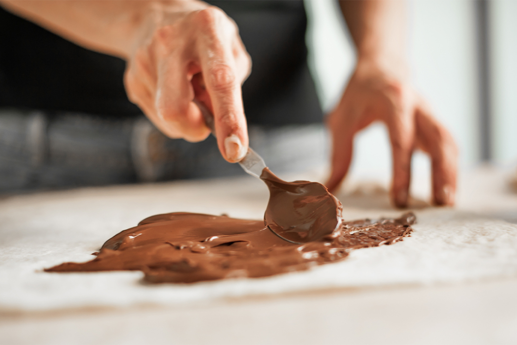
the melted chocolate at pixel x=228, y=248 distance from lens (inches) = 10.5
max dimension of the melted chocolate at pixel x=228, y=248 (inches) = 8.3
